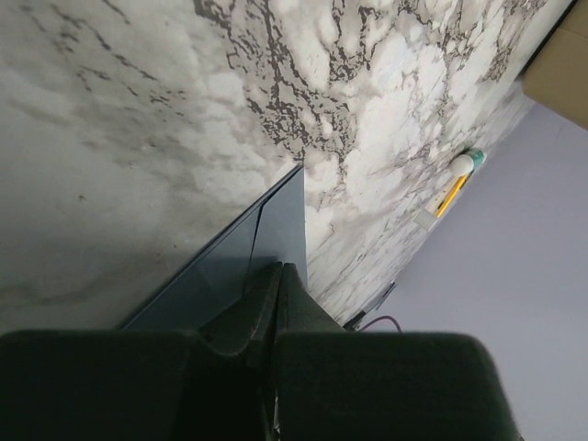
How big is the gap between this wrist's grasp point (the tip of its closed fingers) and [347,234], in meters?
0.079

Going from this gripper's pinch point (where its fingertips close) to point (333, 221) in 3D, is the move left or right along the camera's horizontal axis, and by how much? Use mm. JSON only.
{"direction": "right", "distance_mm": 25}

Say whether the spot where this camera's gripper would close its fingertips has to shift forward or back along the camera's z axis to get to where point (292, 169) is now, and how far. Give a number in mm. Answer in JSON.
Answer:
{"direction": "back", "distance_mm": 41}

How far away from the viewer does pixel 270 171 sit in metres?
0.100

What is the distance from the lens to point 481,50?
184 mm

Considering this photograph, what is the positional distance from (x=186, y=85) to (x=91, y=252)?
0.036 m

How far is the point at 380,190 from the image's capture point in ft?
0.683

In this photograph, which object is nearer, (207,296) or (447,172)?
(207,296)

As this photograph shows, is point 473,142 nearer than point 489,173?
Yes

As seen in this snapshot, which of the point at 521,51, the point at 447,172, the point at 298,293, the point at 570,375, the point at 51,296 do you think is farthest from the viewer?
the point at 570,375

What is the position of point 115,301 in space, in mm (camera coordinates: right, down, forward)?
(-42, 18, 83)

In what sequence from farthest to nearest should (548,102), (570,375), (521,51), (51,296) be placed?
1. (570,375)
2. (548,102)
3. (521,51)
4. (51,296)

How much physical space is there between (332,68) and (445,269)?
85.8cm

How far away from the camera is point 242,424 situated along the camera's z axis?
2.50 inches

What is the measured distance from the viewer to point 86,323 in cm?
8.1

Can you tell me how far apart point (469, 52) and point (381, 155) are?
0.064m

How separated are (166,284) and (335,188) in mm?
79

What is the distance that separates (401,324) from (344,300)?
0.592 metres

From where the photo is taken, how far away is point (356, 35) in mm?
89

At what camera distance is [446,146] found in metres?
0.280

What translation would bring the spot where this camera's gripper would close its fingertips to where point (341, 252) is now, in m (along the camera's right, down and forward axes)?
(0.035, -0.001, 0.085)

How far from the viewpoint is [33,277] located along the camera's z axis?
61mm

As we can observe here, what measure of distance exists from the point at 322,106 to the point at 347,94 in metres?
0.011

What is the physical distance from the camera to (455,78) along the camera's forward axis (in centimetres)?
17.8

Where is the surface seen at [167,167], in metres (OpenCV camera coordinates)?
(-0.025, -0.011, 0.069)

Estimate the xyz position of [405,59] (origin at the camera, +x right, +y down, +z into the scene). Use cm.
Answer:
(3.6, -5.5, 11.9)

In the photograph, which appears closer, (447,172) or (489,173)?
(447,172)
